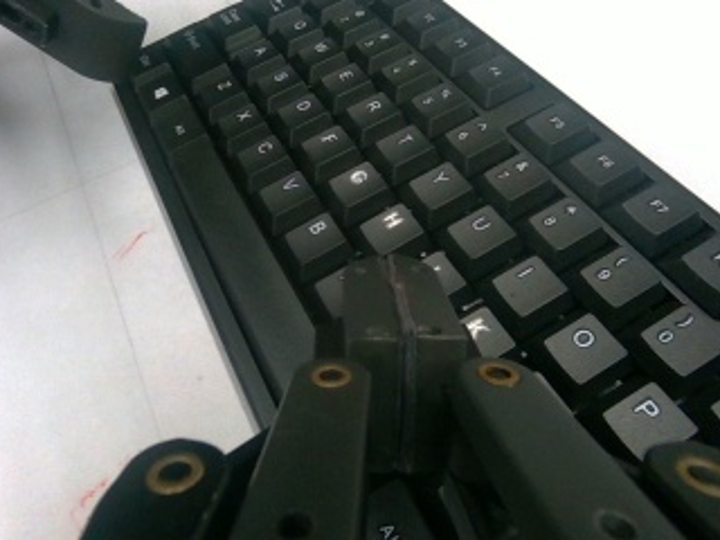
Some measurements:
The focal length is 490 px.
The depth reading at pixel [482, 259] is 0.13 metres.
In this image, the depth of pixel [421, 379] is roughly 0.08 metres.
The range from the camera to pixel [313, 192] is 0.15 metres.
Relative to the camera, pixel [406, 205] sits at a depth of 0.14 metres.
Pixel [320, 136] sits 0.15 metres from the camera.
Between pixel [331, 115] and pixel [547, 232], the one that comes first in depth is pixel [547, 232].
